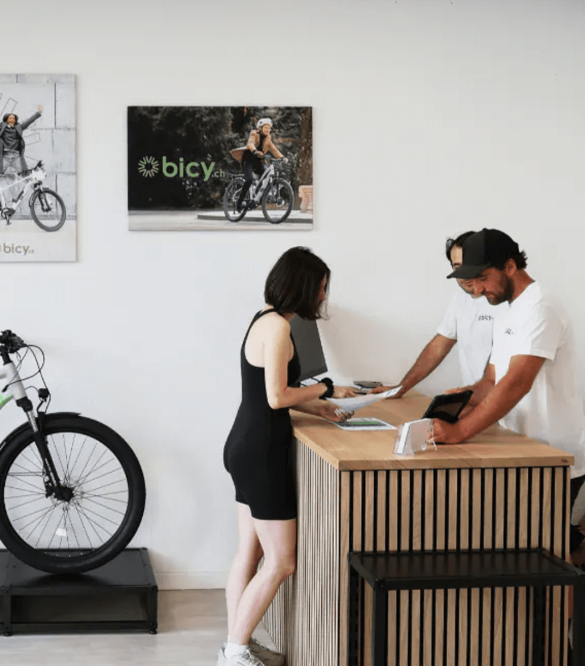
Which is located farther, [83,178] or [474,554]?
[83,178]

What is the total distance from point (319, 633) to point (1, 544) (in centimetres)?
194

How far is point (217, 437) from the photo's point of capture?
13.7ft

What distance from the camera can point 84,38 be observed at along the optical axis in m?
4.01

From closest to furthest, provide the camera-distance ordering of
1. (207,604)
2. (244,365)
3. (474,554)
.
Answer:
(474,554) < (244,365) < (207,604)

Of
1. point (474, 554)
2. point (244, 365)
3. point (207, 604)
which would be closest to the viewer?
point (474, 554)

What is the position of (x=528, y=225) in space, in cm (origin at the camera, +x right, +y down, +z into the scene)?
(114, -52, 424)

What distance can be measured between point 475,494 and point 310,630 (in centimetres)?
81

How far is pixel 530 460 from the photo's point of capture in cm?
255

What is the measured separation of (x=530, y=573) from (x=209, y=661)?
1531 millimetres

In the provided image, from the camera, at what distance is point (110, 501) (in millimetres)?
4168

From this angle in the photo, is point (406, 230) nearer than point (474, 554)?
No

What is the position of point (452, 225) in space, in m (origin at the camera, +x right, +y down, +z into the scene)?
(0.77, -0.52, 4.20)

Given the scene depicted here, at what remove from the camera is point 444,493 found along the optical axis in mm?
2537

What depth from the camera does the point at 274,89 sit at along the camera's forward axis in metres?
4.09

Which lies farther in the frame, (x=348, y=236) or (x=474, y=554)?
(x=348, y=236)

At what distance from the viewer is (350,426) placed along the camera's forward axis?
3107mm

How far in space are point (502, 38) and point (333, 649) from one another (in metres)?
2.94

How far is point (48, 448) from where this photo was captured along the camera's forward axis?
3.92 meters

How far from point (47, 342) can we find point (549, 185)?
2496 millimetres

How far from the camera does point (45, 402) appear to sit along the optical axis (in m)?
4.07

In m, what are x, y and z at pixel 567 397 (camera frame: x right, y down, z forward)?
(0.93, 0.22, 2.97)

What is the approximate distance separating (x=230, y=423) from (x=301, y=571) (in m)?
1.25
